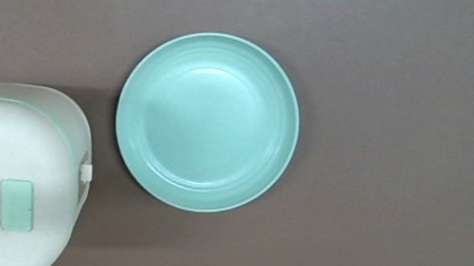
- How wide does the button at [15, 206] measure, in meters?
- roughly 0.026 meters
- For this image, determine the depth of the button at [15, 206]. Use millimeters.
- roughly 411 millimeters
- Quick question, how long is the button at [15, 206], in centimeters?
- roughly 4.2 centimeters
